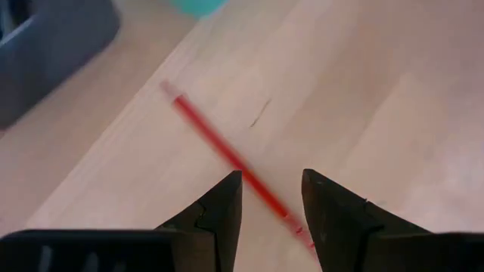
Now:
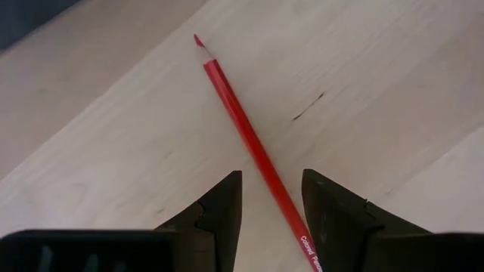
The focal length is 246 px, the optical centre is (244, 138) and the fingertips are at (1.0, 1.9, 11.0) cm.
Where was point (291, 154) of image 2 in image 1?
[258, 152]
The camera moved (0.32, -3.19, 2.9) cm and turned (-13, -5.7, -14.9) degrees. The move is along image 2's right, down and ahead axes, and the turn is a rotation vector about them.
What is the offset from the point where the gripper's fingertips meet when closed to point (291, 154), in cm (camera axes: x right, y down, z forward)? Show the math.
Match in image 1: (258, 152)
Lens distortion: small
Without the rotation = (258, 152) rotated by (13, 5.7, 14.9) degrees = (286, 103)
Parallax in y = 103 - 154 = -51 px
Pixels from centre = 103 - 138 = -35 px
Depth = (focal length * move down - pixels from centre * move ahead) / parallax = (246 * (-3.19) - (-35) * 2.9) / (-51) = (-784.74 - (-101.5)) / (-51) = -683.24 / (-51) = 13.4 cm
Right of the camera = (x - centre x) * depth / focal length = (291 - 244) * 13.4 / 246 = 2.6 cm
Down from the camera = (y - centre y) * depth / focal length = (154 - 138) * 13.4 / 246 = 0.9 cm
Offset = (right, down, depth) - fingertips = (2.6, 0.9, 13.4) - (1.0, 1.9, 11.0) = (1.6, -1.0, 2.4) cm
Between the fingers? no
